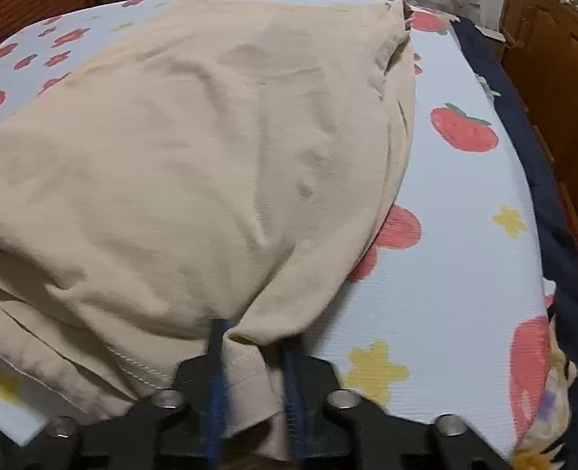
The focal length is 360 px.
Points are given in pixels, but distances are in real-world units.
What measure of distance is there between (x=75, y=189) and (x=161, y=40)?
0.17 meters

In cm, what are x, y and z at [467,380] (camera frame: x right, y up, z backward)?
(6.8, -5.3, -11.5)

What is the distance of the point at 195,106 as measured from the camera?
181 millimetres

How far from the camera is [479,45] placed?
36.65 inches

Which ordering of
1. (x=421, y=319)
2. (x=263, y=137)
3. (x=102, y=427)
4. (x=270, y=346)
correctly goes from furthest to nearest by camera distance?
(x=263, y=137), (x=421, y=319), (x=270, y=346), (x=102, y=427)

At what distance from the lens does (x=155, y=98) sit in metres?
0.19

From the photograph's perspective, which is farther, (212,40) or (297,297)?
(212,40)

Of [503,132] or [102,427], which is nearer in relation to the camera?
[102,427]

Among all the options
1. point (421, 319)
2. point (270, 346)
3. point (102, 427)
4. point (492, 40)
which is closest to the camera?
point (102, 427)

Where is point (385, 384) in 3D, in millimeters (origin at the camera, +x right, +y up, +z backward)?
(35, -52, -116)

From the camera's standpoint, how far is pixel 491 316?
129 millimetres

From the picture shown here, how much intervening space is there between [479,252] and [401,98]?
0.11m

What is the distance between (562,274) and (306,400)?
20.29 inches

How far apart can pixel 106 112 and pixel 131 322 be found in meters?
0.13

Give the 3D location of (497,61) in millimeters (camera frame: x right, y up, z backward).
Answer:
(639, 518, -862)

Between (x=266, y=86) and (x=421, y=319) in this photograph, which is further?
(x=266, y=86)

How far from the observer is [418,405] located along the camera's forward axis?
0.11m

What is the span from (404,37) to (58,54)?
1.001 feet

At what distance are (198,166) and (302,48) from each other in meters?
0.12

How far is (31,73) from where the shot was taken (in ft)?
0.77

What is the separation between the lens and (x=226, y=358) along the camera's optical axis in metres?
0.10

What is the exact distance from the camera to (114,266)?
0.395ft

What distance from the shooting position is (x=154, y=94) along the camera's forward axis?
0.19m
